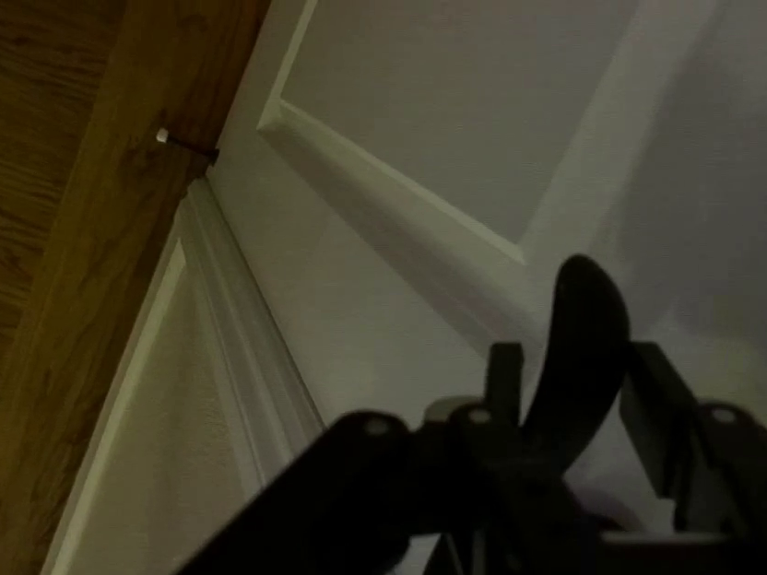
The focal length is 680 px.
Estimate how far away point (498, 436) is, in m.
0.12
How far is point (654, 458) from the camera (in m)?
0.14
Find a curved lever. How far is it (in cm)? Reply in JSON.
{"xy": [582, 341], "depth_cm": 16.4}
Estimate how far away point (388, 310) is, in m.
0.38
